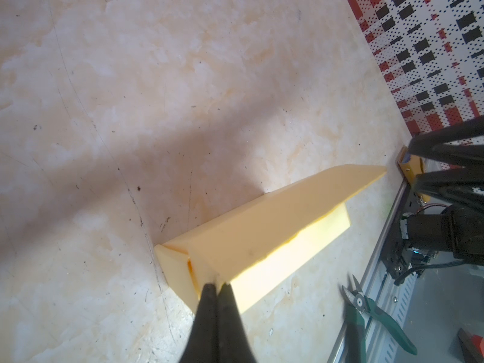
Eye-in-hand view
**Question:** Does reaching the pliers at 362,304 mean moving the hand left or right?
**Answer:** Right

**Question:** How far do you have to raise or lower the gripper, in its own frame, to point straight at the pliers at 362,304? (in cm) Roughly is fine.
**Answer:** Down by 21 cm

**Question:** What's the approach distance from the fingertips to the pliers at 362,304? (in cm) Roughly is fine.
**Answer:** 13 cm

